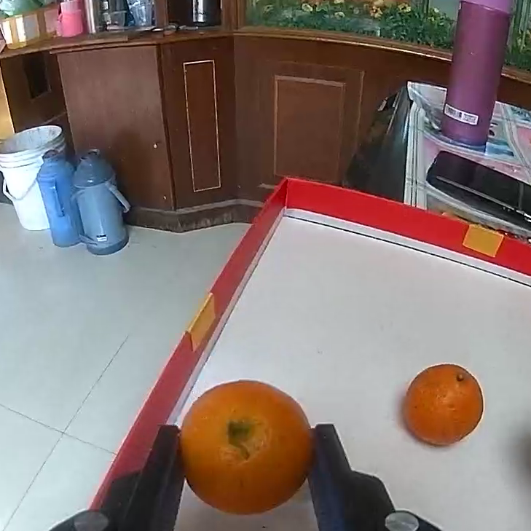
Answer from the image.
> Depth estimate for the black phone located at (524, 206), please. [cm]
33.0 centimetres
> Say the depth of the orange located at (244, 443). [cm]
10.1 centimetres
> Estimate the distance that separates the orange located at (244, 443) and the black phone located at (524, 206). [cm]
36.1 centimetres
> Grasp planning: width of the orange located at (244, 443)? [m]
0.033 metres
